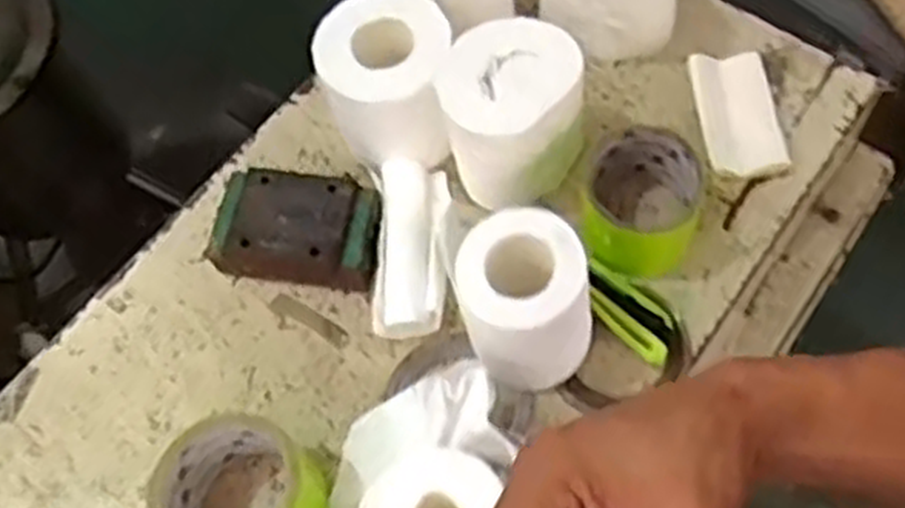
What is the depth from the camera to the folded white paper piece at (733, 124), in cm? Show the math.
Edge pixels: (724, 58), (755, 179)
Physical size parallel to the image plane: about 9.7 cm
Size in the image = sqrt((755 - 724)^2 + (179 - 58)^2) = 125 px
Focal length: about 980 px
Distance from the camera = focal length * physical size / size in the image = 980 * 9.7 / 125 = 76.0 cm
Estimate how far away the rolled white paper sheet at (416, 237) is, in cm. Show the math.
Edge pixels: (417, 162), (407, 338)
Physical size parallel to the image plane: about 12.8 cm
Size in the image = sqrt((417 - 407)^2 + (338 - 162)^2) = 176 px
Distance from the camera = focal length * physical size / size in the image = 980 * 12.8 / 176 = 71.3 cm
